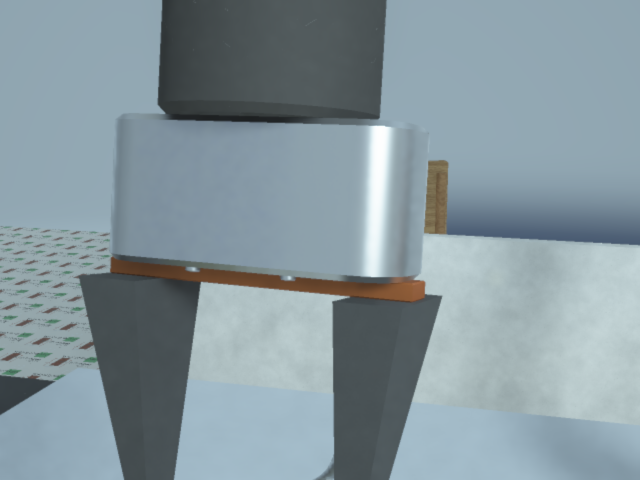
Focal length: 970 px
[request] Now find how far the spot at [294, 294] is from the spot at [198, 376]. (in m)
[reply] 0.22
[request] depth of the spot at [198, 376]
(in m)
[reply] 1.54
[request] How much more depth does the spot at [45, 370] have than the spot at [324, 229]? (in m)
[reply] 3.17
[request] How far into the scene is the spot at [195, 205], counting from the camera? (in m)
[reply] 0.31
